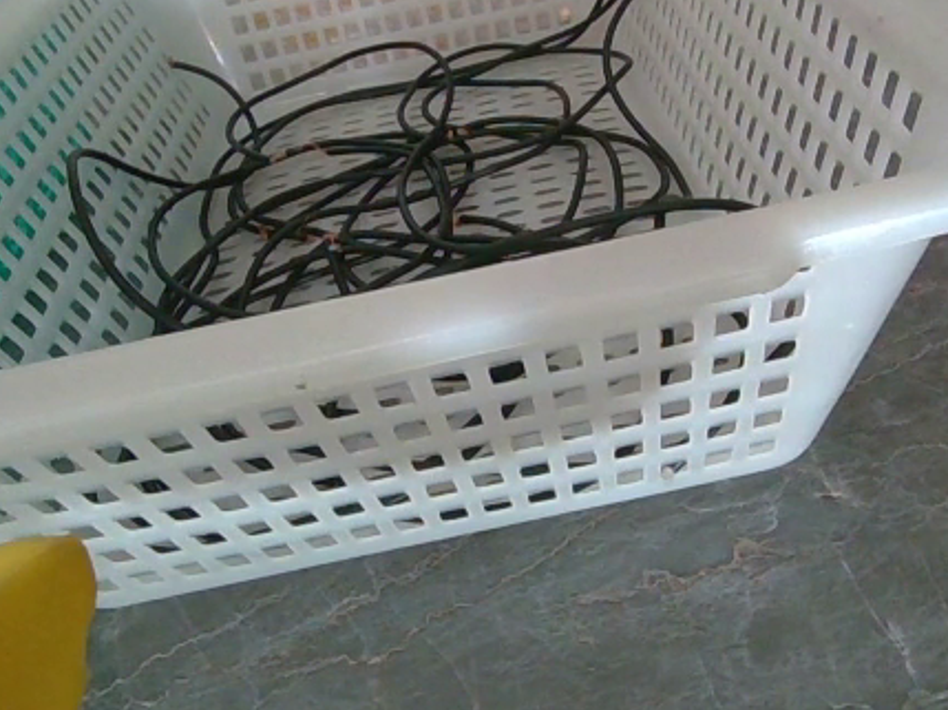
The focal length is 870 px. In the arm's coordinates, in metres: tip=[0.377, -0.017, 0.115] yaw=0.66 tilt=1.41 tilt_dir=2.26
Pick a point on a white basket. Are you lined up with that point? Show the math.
White basket: at (648, 363)
Going straight down, the gripper lands: below the picture
Offset right in the picture ≈ 0.016 m
Offset up in the picture ≈ 0.062 m
Picture right, in the arm's axes = (cos(yaw), sin(yaw)) = (cos(0.66), sin(0.66)) = (0.790, 0.613)
Picture up, in the arm's axes = (-sin(yaw), cos(yaw)) = (-0.613, 0.790)
Move = offset right · picture right + offset up · picture up = 0.016 · (0.790, 0.613) + 0.062 · (-0.613, 0.790) = (-0.025, 0.059) m
Goal = tip + move = (0.377, -0.017) + (-0.025, 0.059) = (0.352, 0.042) m
Distance to move = √((-0.025)² + 0.059²) = 0.064 m
Lined up (within 0.02 m)? 0.064 ≥ 0.02, so no
